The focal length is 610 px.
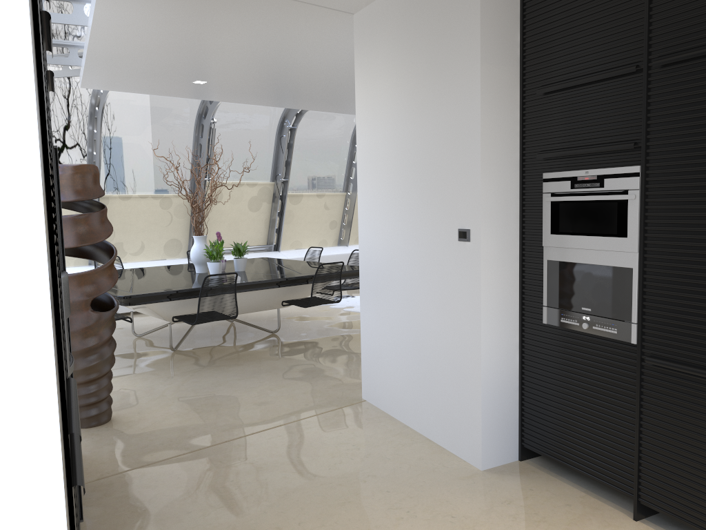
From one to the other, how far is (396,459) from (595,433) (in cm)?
115

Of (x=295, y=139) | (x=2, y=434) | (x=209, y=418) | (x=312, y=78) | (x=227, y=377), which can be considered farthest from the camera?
(x=295, y=139)

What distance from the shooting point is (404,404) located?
13.8 feet

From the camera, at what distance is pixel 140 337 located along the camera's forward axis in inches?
286

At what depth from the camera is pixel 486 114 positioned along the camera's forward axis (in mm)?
3275

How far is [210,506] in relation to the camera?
3.12 metres

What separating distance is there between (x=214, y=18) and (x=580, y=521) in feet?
13.2

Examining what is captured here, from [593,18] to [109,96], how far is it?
6952 millimetres

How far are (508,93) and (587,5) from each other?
577mm

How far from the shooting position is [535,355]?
341 cm

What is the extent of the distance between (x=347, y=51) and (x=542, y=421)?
3.73 m

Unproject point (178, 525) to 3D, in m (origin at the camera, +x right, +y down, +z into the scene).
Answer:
(-0.84, 1.25, 2.93)

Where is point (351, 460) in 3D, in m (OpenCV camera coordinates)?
(-0.01, 1.16, 3.63)

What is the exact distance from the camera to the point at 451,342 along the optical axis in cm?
364

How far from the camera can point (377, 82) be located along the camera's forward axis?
13.9 feet

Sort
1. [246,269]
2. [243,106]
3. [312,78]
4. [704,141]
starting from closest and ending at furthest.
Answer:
[704,141] → [312,78] → [246,269] → [243,106]

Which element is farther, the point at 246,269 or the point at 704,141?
the point at 246,269

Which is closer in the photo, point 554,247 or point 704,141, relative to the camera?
point 704,141

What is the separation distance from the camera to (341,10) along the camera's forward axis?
14.4ft

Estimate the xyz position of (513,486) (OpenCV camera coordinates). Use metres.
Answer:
(0.86, 1.18, 3.25)

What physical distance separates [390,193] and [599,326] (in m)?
1.72

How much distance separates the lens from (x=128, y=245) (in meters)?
9.13

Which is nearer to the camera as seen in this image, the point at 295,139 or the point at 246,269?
the point at 246,269
